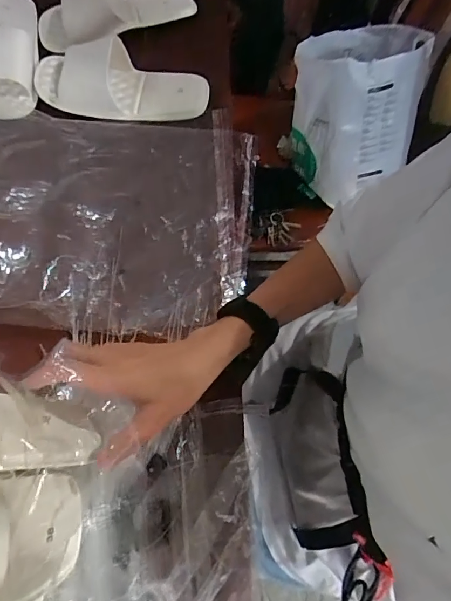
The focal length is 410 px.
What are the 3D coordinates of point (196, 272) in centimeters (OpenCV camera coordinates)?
(-3.3, -3.2, 47.1)

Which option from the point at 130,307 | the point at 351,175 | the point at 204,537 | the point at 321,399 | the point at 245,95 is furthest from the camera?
the point at 245,95

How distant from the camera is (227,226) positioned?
0.501m

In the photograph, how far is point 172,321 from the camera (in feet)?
1.459

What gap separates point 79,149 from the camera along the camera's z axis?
0.529 meters

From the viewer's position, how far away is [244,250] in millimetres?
486

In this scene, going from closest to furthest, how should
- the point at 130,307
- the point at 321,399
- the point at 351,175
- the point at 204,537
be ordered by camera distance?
the point at 204,537
the point at 130,307
the point at 321,399
the point at 351,175

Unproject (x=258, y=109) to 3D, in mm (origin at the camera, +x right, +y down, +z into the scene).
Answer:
(84, -490, 1057)

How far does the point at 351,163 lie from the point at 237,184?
0.392 metres

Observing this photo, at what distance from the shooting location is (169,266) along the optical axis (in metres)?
0.471

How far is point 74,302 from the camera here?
0.430 meters

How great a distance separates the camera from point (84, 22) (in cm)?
60.7

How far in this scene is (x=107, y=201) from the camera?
0.498 m

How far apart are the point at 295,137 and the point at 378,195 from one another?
0.585 m

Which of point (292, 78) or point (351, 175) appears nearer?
point (351, 175)

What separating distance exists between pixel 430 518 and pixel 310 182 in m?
0.764

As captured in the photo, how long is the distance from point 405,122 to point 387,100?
0.071 m

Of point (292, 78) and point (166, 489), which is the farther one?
point (292, 78)

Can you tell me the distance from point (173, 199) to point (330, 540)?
17.47 inches

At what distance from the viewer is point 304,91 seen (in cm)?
77.6

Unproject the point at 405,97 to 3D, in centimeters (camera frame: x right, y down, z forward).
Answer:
(33.2, -37.4, 75.9)

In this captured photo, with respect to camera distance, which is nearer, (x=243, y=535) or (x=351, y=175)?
(x=243, y=535)

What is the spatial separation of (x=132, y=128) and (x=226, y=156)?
0.130 metres
